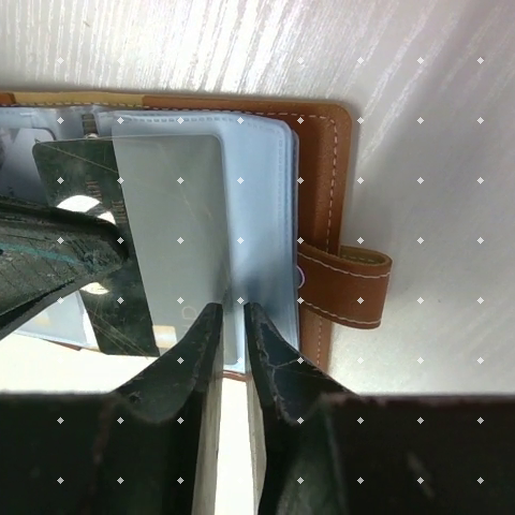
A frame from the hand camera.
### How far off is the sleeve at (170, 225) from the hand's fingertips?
Approximately 3.4 centimeters.

